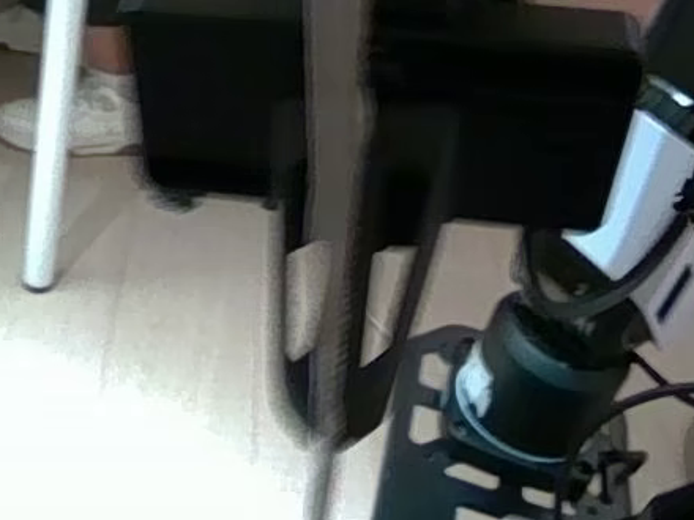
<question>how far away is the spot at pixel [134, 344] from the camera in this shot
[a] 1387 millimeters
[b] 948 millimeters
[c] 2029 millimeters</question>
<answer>a</answer>
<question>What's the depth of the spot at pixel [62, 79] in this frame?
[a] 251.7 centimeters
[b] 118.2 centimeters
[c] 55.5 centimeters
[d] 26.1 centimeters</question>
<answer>b</answer>
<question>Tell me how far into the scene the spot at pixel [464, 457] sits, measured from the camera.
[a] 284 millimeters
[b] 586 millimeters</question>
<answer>b</answer>
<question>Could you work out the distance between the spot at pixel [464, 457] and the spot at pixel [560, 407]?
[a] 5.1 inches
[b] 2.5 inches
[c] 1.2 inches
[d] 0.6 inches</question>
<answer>b</answer>
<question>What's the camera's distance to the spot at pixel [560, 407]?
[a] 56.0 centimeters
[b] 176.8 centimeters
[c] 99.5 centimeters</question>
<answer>a</answer>
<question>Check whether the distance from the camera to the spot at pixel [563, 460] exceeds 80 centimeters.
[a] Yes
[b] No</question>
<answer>b</answer>
